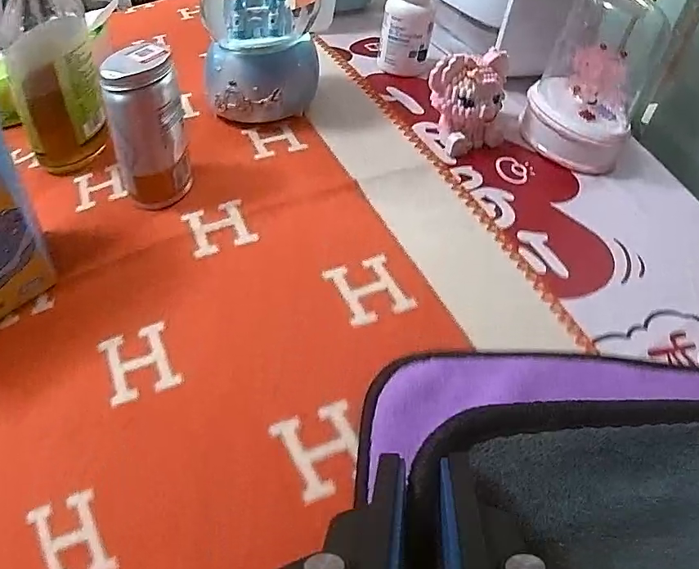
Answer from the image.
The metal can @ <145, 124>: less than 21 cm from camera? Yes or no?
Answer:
no
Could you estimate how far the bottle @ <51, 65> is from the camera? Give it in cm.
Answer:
I'd estimate 30.7 cm.
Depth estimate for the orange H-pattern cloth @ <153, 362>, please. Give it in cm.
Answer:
It's about 27.6 cm away.
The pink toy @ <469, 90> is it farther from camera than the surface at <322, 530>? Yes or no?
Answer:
yes
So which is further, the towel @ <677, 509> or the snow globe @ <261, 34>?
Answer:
It's the snow globe.
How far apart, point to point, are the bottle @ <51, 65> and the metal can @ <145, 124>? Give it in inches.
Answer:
Roughly 4.5 in in a straight line.
